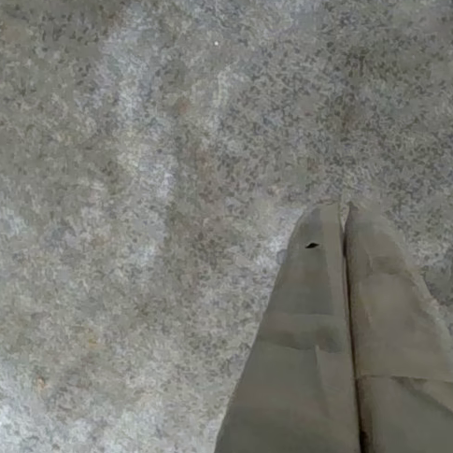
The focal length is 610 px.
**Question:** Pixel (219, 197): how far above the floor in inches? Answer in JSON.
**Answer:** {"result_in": 0.0}

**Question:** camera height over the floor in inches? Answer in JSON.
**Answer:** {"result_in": 16.5}

